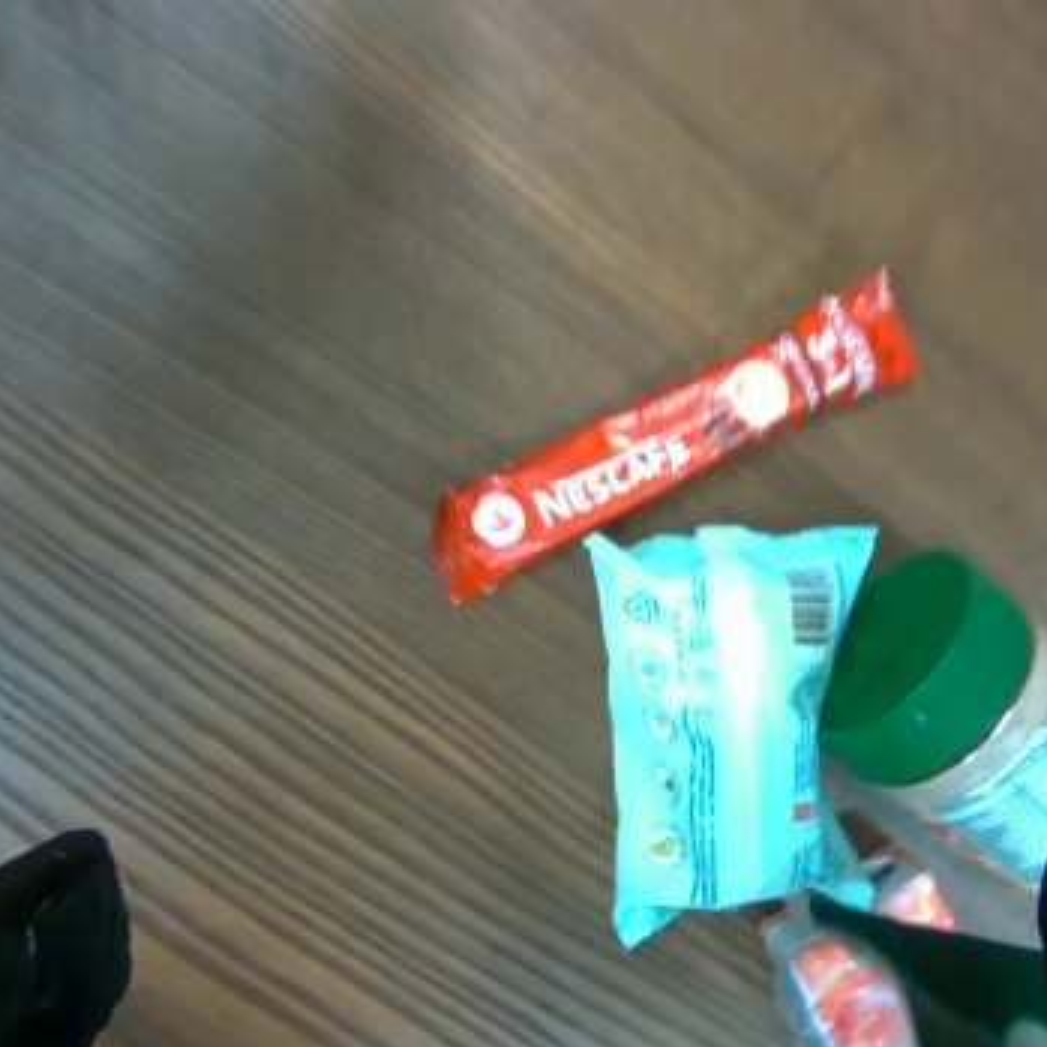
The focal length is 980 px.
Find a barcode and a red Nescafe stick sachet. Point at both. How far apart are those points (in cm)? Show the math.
Barcode: at (811, 586), depth: about 27.0 cm
Red Nescafe stick sachet: at (523, 511), depth: about 27.7 cm
Difference across the image: about 8.3 cm
Depth difference = 27.7 - 27.0 = 0.7 cm
Distance = sqrt(difference across the image^2 + depth difference^2) = sqrt(8.3^2 + 0.7^2) = 8.3 cm
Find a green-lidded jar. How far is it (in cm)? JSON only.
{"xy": [970, 718], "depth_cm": 24.7}
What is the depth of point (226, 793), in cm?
28.6
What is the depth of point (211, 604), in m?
0.278
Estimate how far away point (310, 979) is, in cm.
29.8
